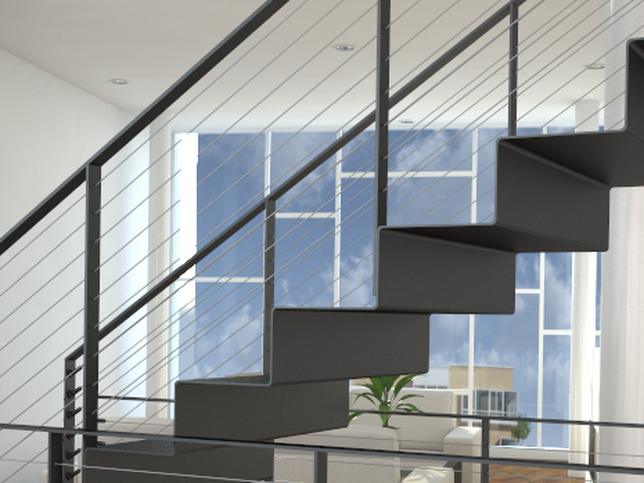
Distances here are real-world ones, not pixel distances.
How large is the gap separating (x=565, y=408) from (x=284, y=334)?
659 centimetres

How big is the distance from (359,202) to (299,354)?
21.6 ft

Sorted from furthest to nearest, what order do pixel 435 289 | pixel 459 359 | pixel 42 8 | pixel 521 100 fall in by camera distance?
1. pixel 459 359
2. pixel 521 100
3. pixel 42 8
4. pixel 435 289

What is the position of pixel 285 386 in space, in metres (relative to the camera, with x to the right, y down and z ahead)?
(-0.09, 0.38, 3.19)

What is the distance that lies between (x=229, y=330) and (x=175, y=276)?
563 cm

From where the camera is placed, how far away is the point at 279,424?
315 cm

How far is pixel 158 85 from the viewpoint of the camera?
24.8 feet

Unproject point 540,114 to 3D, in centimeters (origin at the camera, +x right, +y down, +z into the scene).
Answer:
(148, -86, 852)

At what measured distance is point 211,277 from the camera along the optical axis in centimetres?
940

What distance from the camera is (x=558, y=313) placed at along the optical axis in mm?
8971

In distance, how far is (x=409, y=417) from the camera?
7270 millimetres

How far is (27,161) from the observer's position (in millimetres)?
6893

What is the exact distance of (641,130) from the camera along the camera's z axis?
7.99ft

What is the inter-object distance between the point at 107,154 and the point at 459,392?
21.2 ft

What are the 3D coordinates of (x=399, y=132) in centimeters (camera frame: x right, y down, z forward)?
(57, -81, 926)

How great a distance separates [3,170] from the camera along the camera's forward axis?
659cm

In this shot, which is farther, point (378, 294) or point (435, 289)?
point (435, 289)

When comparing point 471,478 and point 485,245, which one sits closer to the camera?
point 485,245

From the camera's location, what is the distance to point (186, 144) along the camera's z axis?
9.54 m

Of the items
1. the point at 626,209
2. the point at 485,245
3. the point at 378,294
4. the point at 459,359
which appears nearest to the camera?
the point at 378,294

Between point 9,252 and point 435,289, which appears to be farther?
point 9,252

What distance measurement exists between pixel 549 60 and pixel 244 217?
3.58 m

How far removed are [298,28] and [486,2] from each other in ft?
3.23
